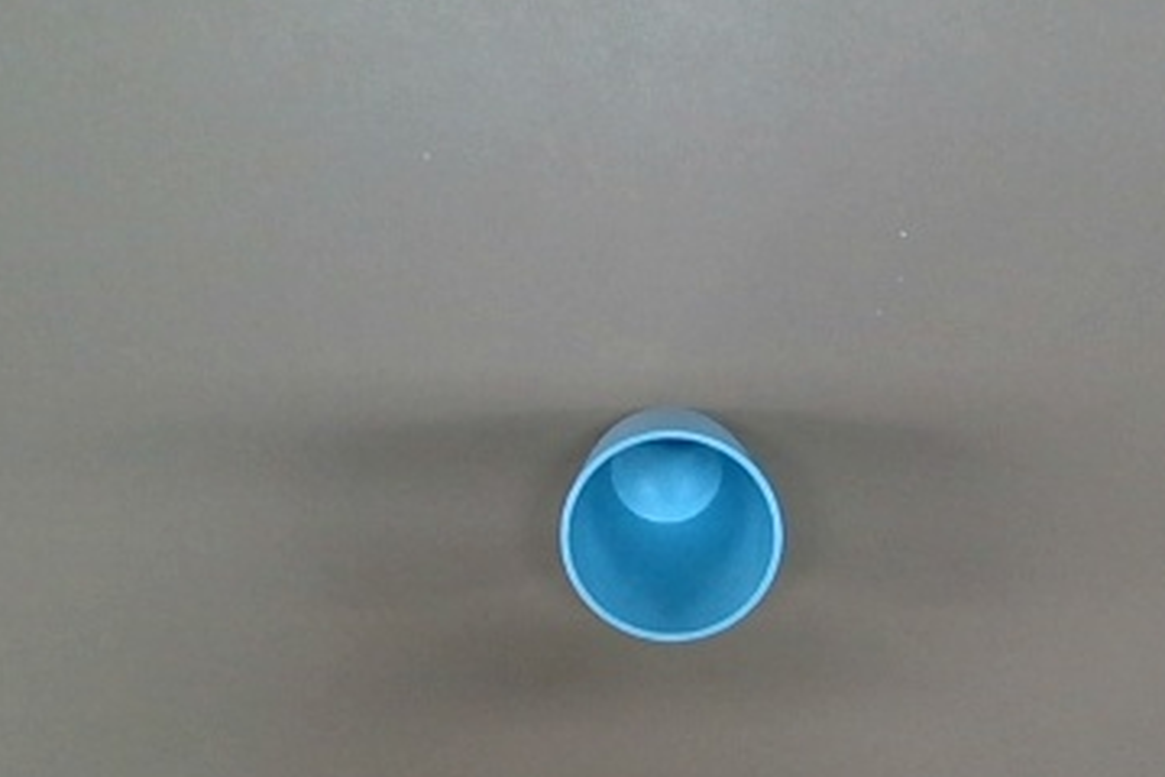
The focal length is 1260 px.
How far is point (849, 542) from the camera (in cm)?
56.5
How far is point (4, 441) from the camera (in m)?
0.527
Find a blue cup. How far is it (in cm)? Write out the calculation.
Position in the image: (671, 532)
Opposite edges: (561, 527), (781, 527)
Span in the image = 781 − 561 = 220 px
Real span ≈ 8.7 cm
Depth = focal length × real span / span in the image = 1260 × 8.7 / 220 = 49.8 cm
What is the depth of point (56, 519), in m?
0.539
